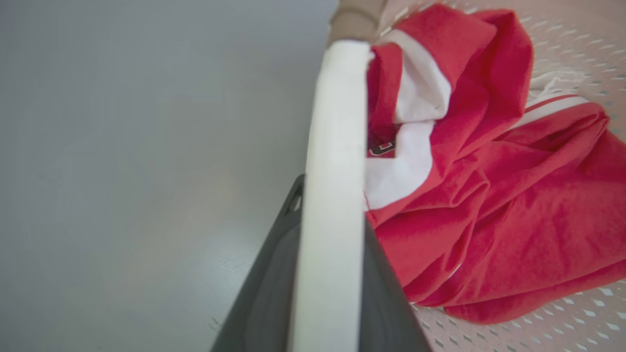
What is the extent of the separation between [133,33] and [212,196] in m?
0.133

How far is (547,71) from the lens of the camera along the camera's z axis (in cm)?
17.0

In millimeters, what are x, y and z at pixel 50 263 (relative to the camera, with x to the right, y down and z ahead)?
(-208, 77, 177)

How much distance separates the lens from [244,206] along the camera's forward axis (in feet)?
0.662

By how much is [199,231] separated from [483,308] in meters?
0.224

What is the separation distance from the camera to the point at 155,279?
0.642 ft

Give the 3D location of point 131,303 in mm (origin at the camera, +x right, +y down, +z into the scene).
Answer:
(-153, 115, 195)

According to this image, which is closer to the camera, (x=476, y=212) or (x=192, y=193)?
(x=476, y=212)

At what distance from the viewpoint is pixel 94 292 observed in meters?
0.187

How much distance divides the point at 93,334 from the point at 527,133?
0.387m

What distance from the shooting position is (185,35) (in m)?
0.174

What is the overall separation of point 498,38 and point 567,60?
0.110 m

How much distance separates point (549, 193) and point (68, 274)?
0.366 m

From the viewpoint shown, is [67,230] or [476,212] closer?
[476,212]

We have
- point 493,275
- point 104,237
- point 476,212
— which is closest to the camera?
point 476,212

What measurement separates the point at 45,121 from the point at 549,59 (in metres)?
0.364

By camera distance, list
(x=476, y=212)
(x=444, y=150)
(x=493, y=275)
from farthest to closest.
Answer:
(x=493, y=275) > (x=476, y=212) > (x=444, y=150)

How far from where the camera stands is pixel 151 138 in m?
0.179

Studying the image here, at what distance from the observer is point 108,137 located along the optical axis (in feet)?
0.568

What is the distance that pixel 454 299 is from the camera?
0.152 metres

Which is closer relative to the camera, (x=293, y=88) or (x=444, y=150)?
(x=444, y=150)

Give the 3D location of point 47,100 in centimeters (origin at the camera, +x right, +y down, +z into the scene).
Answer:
(-19.1, -4.8, 16.2)

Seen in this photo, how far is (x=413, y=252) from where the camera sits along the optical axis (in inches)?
4.96
